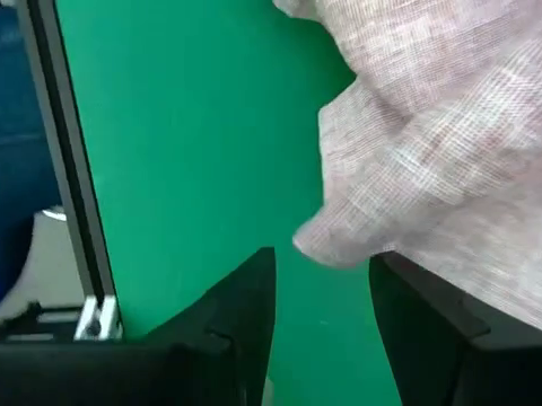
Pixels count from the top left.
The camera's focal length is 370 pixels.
I wonder if the spot at (6, 271) is further away from the camera than the spot at (177, 250). Write 1 for yes and 0 for no.

1

Which is further off, the spot at (58, 272) or the spot at (388, 51)? Reply in plain English.

Checking the spot at (58, 272) against the spot at (388, 51), the farther from the camera turns out to be the spot at (58, 272).

How far away does the spot at (390, 280) sit from the point where this was shot? Reply in plain English.

From the lens, the spot at (390, 280) is about 89 millimeters away.

Camera distance of the spot at (72, 137)? Reply in plain English.

The spot at (72, 137) is at a depth of 205 millimeters.

Camera-to-spot at (235, 67) range? Reply in plain English.

The photo places the spot at (235, 67) at a depth of 186 millimeters.

